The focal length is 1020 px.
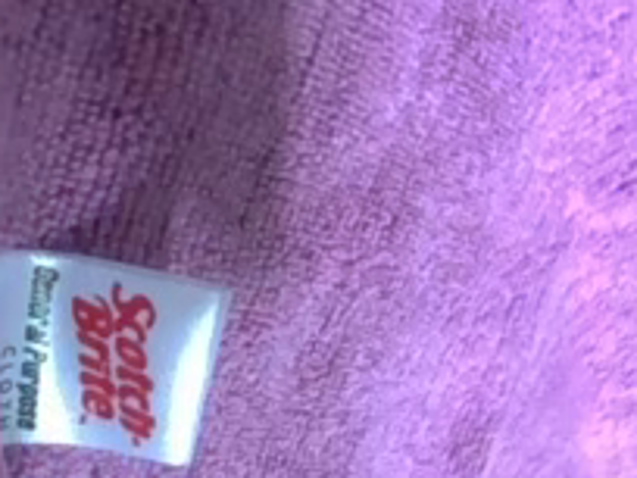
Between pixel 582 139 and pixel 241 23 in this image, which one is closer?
pixel 241 23

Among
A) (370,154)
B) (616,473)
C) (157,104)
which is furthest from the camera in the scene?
(616,473)

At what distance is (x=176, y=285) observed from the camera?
101 millimetres

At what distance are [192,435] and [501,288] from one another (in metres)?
0.087

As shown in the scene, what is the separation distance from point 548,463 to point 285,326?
117 millimetres

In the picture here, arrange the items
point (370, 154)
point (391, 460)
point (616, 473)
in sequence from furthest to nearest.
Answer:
point (616, 473) → point (391, 460) → point (370, 154)

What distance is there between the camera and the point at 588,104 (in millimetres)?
170

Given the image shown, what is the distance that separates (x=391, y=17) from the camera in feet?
0.432

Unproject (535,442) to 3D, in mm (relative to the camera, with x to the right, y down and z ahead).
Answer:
(45, 43, 222)

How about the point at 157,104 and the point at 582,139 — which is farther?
the point at 582,139

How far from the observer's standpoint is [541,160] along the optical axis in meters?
0.175

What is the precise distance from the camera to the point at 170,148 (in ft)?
0.354

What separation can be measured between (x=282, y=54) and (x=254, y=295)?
30mm

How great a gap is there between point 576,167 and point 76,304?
0.349ft

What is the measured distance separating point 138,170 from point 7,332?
2.2cm

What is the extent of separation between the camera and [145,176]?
10.7cm

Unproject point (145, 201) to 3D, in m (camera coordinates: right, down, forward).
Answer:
(-0.019, -0.004, 0.108)

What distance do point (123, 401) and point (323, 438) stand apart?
0.183ft

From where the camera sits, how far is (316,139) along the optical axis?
12.8cm

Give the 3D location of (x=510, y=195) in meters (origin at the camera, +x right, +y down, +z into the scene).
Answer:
(0.029, -0.006, 0.172)

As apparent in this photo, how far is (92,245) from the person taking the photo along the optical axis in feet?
0.343

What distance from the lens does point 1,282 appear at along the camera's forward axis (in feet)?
0.310
